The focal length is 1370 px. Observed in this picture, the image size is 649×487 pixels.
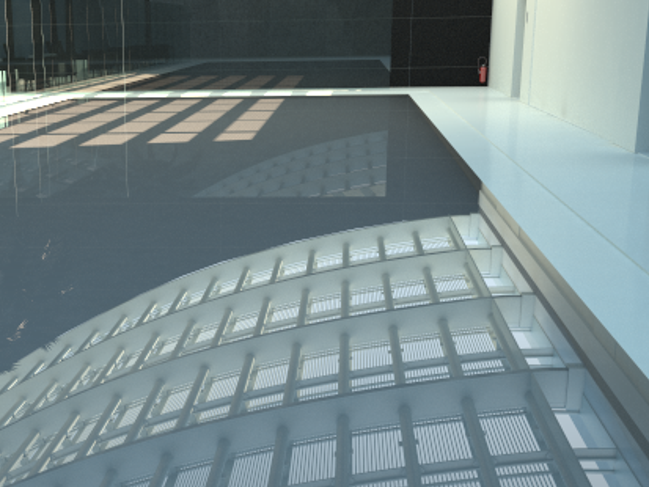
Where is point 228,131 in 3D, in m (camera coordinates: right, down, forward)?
(-1.66, -1.87, 24.36)

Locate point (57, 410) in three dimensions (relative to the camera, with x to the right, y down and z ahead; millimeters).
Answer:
(-1237, 755, 6309)

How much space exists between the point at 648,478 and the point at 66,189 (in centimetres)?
1109

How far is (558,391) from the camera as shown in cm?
675

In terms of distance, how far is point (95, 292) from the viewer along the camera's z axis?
9313 mm

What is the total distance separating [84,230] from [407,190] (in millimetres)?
4211

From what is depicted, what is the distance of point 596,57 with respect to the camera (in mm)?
22648

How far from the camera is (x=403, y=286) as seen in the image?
31.4 feet

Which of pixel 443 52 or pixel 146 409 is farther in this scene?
pixel 443 52

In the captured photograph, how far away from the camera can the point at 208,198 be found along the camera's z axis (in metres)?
14.7

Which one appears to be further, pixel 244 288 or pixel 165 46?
pixel 165 46

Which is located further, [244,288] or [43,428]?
[244,288]

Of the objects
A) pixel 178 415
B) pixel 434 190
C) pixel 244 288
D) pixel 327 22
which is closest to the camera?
pixel 178 415

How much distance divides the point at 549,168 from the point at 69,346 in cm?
1029

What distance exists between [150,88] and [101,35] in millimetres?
1863

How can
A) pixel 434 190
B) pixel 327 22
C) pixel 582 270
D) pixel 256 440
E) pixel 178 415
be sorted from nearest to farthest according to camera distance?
pixel 256 440 < pixel 178 415 < pixel 582 270 < pixel 434 190 < pixel 327 22

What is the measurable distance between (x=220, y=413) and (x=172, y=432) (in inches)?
14.8

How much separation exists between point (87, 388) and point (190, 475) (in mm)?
1517

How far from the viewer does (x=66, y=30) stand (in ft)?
125

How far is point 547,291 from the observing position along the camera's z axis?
9404 millimetres

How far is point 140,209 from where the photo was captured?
13.8 metres

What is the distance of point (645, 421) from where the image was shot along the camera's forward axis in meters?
6.24

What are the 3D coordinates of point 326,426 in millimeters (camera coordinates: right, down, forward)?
(14, 799, 6096)
